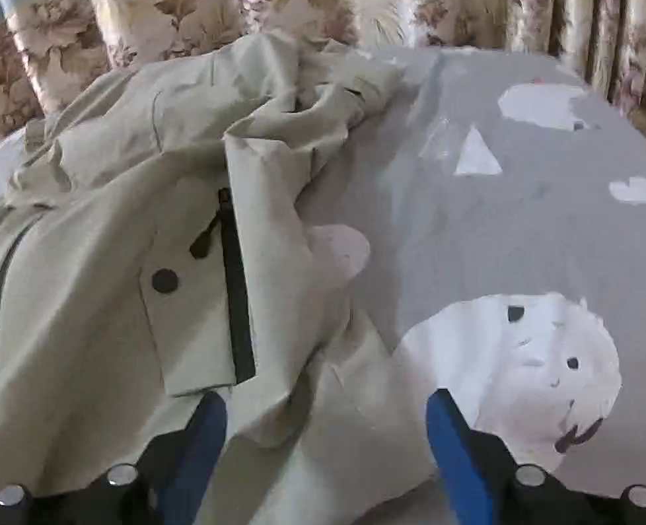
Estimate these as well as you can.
what depth is the point at x=115, y=24 at
Answer in inches.
20.9
At what distance from the camera does the point at x=604, y=105 appear? Answer in inches.
14.9
How far does the point at x=132, y=354 lie from the point of view of this shot? Answer in inches.
7.1
Looking at this photo, what's the depth of the point at x=499, y=325? Answer in inches.
7.1
Need the farther of the point at x=162, y=284 and the point at x=86, y=168 from the camera.
point at x=86, y=168
How far off is the point at x=337, y=488 from whoever took this picture? Answer in inches.
5.0
How far is it from the point at x=115, y=24 over to the point at x=499, y=325? Answer in inches.
27.7
